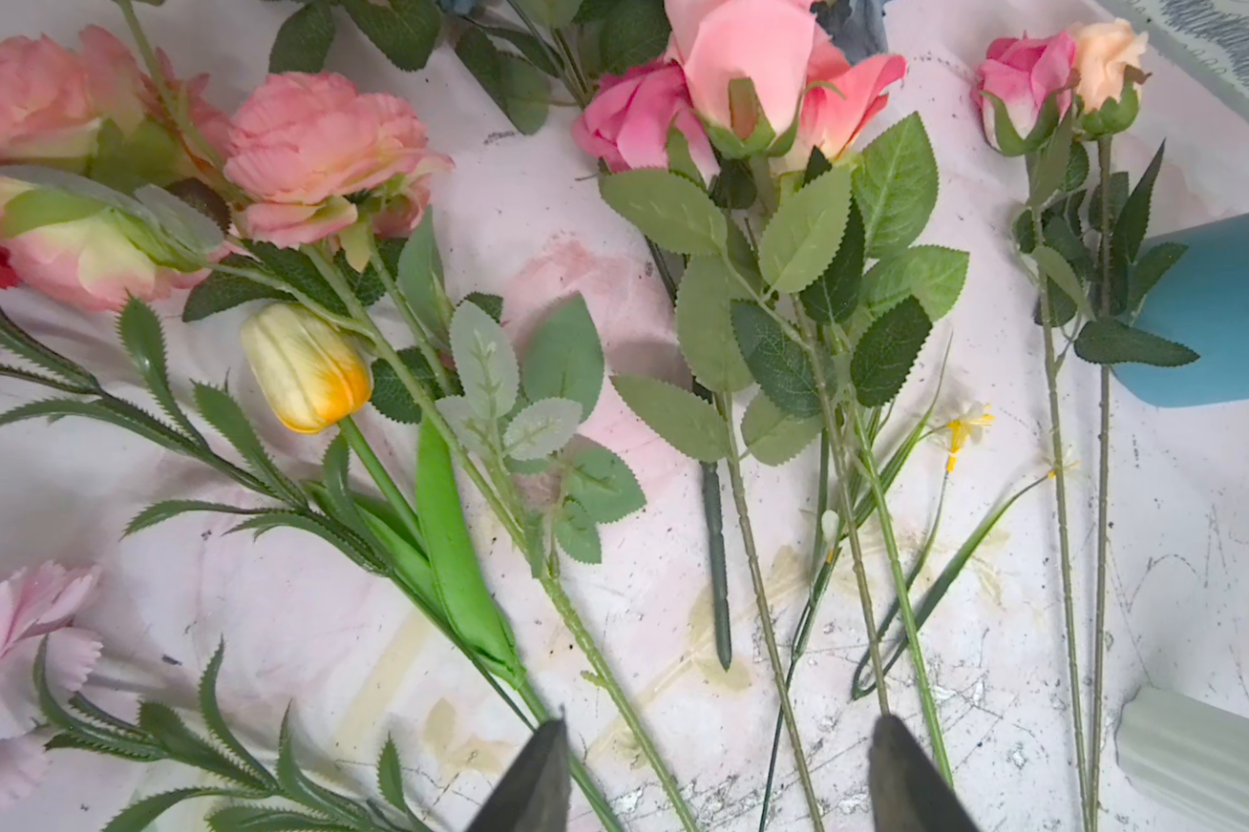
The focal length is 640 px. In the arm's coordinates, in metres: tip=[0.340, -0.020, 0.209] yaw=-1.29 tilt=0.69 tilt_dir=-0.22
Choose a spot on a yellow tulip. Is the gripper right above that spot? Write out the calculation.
Yellow tulip: pixel (309, 370)
Going straight down, the gripper lands at: (558, 583)
Offset right in the image ≈ -0.087 m
Offset up in the image ≈ 0.073 m
Image right, in the arm's axes = (cos(yaw), sin(yaw)) = (cos(-1.29), sin(-1.29)) = (0.277, -0.961)
Image up, in the arm's axes = (-sin(yaw), cos(yaw)) = (0.961, 0.277)
Move = offset right × image right + offset up × image up = -0.087 × (0.277, -0.961) + 0.073 × (0.961, 0.277) = (0.046, 0.104) m
Goal = tip + move = (0.340, -0.020) + (0.046, 0.104) = (0.386, 0.084) m
Length of the move = √(0.046² + 0.104²) = 0.114 m
Lined up (within 0.02 m)? 0.114 ≥ 0.02, so no
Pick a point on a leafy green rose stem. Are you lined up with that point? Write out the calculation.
Leafy green rose stem: pixel (507, 509)
Going straight down, the gripper lands at: (558, 583)
Offset right in the image ≈ -0.021 m
Offset up in the image ≈ 0.028 m
Image right, in the arm's axes = (cos(yaw), sin(yaw)) = (cos(-1.29), sin(-1.29)) = (0.277, -0.961)
Image up, in the arm's axes = (-sin(yaw), cos(yaw)) = (0.961, 0.277)
Move = offset right × image right + offset up × image up = -0.021 × (0.277, -0.961) + 0.028 × (0.961, 0.277) = (0.021, 0.028) m
Goal = tip + move = (0.340, -0.020) + (0.021, 0.028) = (0.361, 0.008) m
Length of the move = √(0.021² + 0.028²) = 0.035 m
Lined up (within 0.02 m)? 0.035 ≥ 0.02, so no
